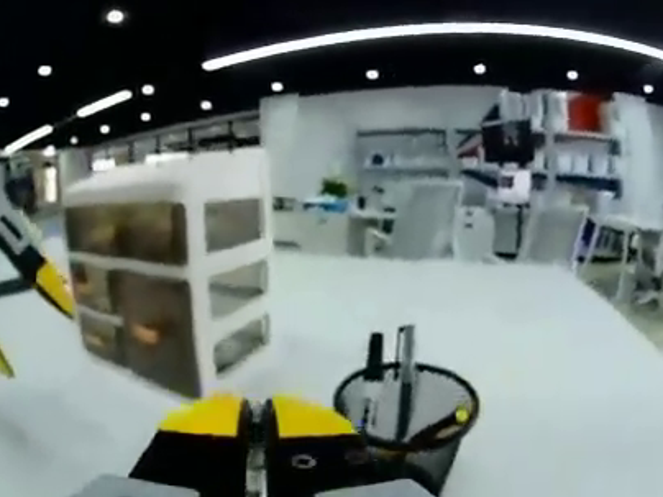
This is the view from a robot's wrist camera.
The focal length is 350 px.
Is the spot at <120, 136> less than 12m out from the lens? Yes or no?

yes

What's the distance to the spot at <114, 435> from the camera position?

0.24m

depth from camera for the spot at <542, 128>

3.94m

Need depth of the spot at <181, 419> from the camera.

0.08m

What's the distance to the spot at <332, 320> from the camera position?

0.57m

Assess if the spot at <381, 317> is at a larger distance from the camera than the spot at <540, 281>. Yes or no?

no

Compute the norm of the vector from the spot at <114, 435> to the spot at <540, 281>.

0.88m

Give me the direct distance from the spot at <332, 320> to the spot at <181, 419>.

0.49m

